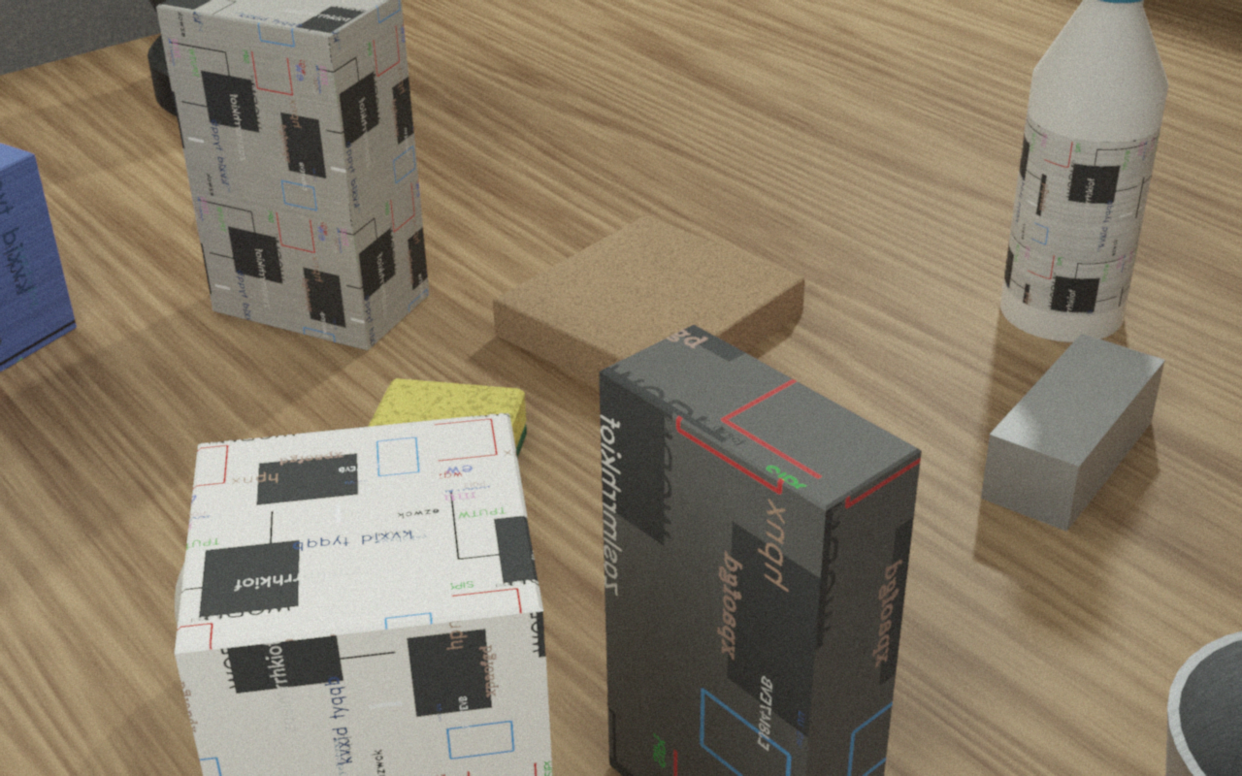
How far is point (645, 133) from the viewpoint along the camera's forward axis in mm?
978

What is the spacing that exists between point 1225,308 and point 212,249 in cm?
51.0

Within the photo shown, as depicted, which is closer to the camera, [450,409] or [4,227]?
[450,409]

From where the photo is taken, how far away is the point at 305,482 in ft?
1.133

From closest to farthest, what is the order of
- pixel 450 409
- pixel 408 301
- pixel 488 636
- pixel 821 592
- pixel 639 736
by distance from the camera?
pixel 488 636
pixel 821 592
pixel 639 736
pixel 450 409
pixel 408 301

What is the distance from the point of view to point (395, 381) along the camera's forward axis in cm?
70.5

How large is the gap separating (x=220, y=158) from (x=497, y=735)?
1.592 feet

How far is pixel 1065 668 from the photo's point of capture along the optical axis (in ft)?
1.915

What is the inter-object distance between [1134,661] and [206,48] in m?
0.477

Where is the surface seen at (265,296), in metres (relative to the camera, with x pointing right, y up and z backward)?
(-0.177, 0.046, -0.783)

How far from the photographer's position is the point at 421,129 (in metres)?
0.987

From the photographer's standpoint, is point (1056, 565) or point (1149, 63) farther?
point (1149, 63)

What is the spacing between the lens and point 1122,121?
2.314ft

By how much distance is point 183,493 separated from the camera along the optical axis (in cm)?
68.0

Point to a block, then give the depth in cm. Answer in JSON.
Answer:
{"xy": [1071, 431], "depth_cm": 65.1}

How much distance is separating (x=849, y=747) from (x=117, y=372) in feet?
1.452

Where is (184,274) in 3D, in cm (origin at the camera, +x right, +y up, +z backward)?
(-23.3, 6.1, -83.9)

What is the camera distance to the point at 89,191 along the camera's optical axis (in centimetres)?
92.2
